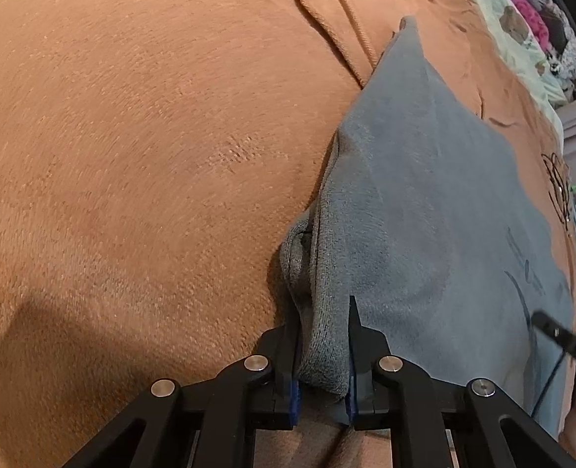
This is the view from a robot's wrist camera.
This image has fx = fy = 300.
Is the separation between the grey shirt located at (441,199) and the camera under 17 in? Yes
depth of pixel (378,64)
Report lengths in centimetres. About 19 cm from the camera.
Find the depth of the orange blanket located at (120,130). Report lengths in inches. Estimated at 4 in.
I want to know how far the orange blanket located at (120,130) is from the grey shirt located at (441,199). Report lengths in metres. The distance is about 0.19 m.
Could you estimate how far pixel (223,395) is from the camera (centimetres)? Estimated at 7 cm.
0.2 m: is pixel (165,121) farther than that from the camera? No
